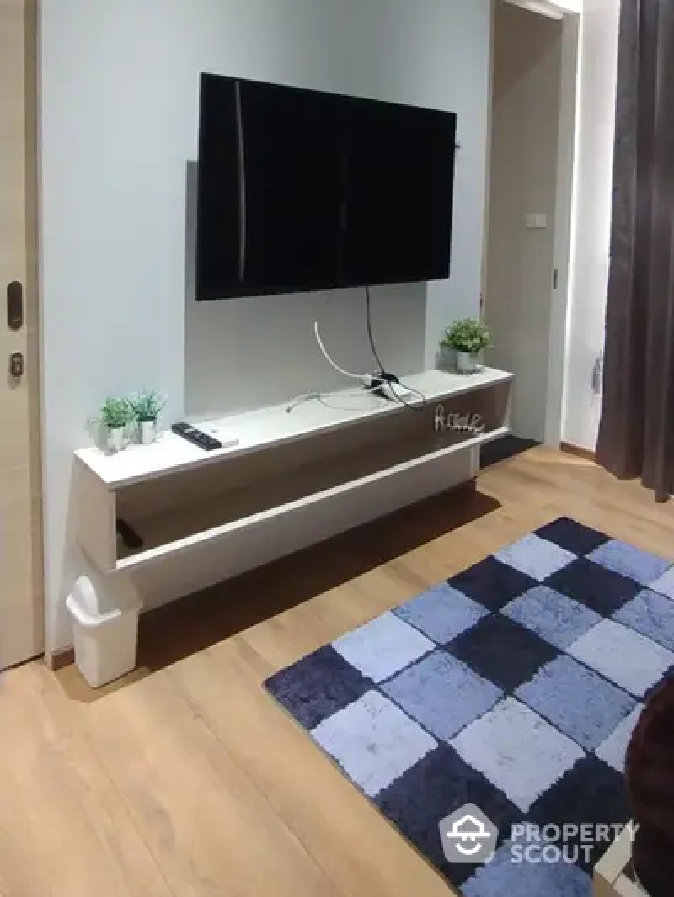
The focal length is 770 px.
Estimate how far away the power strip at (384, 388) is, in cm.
281.2
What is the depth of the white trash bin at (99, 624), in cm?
213.3
